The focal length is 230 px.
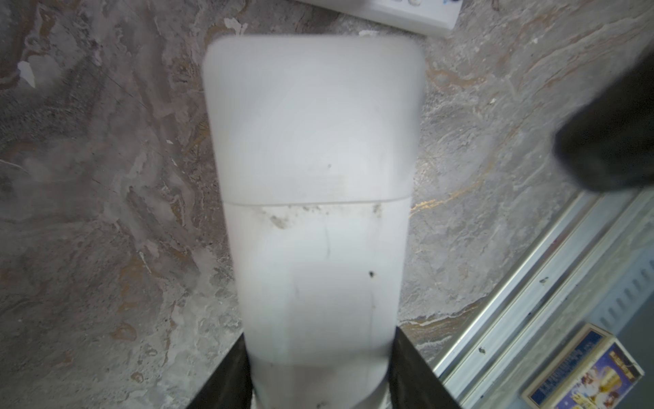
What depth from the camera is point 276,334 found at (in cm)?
7.4

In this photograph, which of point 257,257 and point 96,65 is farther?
point 96,65

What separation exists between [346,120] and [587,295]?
0.969 feet

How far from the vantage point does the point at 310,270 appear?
0.219ft

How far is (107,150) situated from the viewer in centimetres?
14.0

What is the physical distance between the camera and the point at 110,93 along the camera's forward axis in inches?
5.34

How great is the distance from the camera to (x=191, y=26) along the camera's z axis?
136 mm

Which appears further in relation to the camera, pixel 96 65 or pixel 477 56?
pixel 477 56

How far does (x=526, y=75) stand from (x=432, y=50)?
0.076 m

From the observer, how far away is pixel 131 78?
0.446 feet

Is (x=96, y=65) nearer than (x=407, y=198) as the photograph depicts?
No

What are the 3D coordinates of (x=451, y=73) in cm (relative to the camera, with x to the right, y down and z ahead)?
(9.3, -9.1, 16.1)

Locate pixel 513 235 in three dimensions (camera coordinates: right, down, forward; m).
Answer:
(0.160, 0.019, 0.189)

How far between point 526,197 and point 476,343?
0.123 m

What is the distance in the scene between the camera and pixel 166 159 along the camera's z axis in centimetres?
14.5

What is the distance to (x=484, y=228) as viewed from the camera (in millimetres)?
184

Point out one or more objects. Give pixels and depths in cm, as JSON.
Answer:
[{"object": "aluminium rail", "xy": [531, 283], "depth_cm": 20.0}, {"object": "white remote control", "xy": [311, 158], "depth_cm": 5.8}]

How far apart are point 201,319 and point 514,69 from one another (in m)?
0.283
